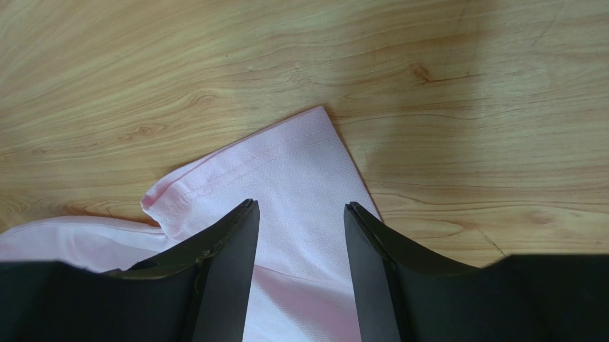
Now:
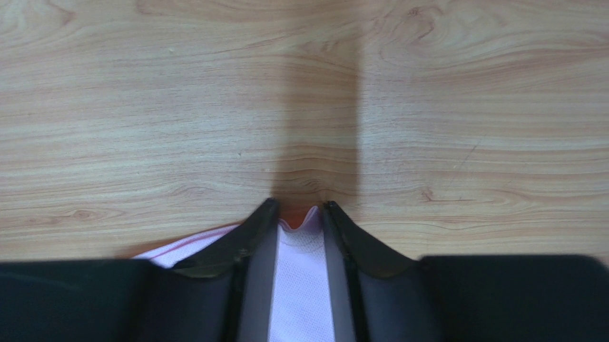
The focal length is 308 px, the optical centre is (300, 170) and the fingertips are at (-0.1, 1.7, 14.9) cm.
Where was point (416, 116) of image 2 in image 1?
out of view
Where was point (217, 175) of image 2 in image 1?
[216, 81]
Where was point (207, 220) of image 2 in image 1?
[221, 128]
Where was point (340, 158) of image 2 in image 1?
[314, 43]
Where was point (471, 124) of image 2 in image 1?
out of view
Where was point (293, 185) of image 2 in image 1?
[278, 82]
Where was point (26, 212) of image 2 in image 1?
[114, 131]
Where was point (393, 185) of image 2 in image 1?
[377, 67]
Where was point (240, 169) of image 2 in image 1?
[231, 72]
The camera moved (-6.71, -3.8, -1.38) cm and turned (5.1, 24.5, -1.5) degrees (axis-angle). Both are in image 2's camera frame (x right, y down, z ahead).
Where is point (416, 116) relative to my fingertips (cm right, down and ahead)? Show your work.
Same point in image 1: out of view, so can't triangulate
Depth ≈ 13.0 cm
Right of the camera = (x - centre x) * depth / focal length = (416 - 300) * 13.0 / 308 = 4.9 cm
Down from the camera = (y - centre y) * depth / focal length = (116 - 170) * 13.0 / 308 = -2.3 cm
From the fingertips = (right, down, depth) - fingertips = (4.9, -2.3, 13.0) - (-0.1, 1.7, 14.9) = (5.0, -4.0, -1.9) cm
Would the fingertips close on that exact spot? no
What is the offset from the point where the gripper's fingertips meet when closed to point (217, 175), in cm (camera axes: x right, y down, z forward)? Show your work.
Same point in image 1: (216, 81)
Lens distortion: small
With the camera's turn undone = (216, 81) rotated by (-5.1, -24.5, 1.5) degrees = (52, 88)
Disparity in x = 52 - 217 = -165 px
Pixels from centre = 52 - 300 = -248 px
Depth = (focal length * move right - pixels from centre * move ahead) / disparity = (308 * (-6.71) - (-248) * (-1.38)) / (-165) = (-2066.68 - 342.24) / (-165) = -2408.92 / (-165) = 14.6 cm
Right of the camera = (x - centre x) * depth / focal length = (217 - 300) * 14.6 / 308 = -3.9 cm
Down from the camera = (y - centre y) * depth / focal length = (175 - 170) * 14.6 / 308 = 0.2 cm
From the fingertips = (right, down, depth) - fingertips = (-3.9, 0.2, 14.6) - (-0.1, 1.7, 14.9) = (-3.8, -1.5, -0.3) cm
Would the fingertips close on that exact spot? maybe
